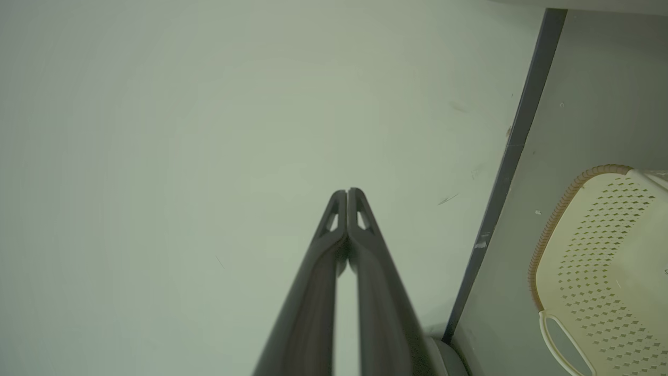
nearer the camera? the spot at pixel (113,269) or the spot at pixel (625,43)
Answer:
I'd say the spot at pixel (625,43).
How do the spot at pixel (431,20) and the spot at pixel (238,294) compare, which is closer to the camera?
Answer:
Going with the spot at pixel (431,20).
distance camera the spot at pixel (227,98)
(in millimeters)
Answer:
Close to 487 mm.
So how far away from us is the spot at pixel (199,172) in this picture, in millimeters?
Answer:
545 mm from the camera.
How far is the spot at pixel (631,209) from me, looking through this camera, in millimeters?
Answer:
Maybe 364 mm.
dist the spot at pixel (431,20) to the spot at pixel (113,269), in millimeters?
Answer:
~882 mm
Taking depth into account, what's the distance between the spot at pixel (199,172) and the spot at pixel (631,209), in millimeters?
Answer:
Somewhere around 740 mm.
